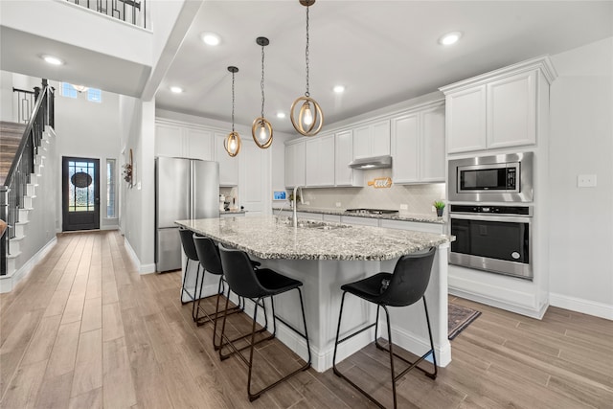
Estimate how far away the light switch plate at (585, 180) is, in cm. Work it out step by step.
Endpoints: (576, 180), (596, 180)
Physical span ≈ 19.9 cm
Span in pixels = 596 - 576 = 20 px
Focal length ≈ 270 px
Distance from the camera = focal length × physical span / span in pixels = 270 × 19.9 / 20 = 268.6 cm
